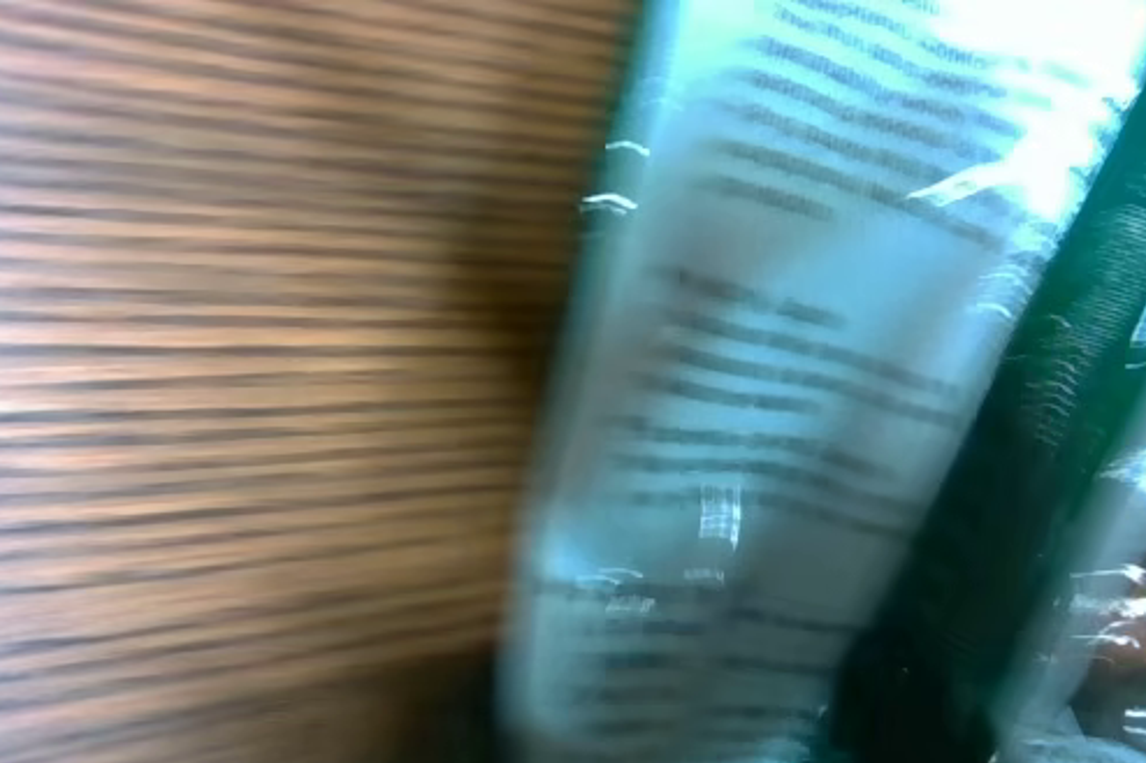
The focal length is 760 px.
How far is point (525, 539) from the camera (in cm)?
9.5
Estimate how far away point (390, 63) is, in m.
0.075
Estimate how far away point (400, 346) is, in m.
0.082
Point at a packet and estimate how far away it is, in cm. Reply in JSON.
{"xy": [857, 142], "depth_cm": 7.9}
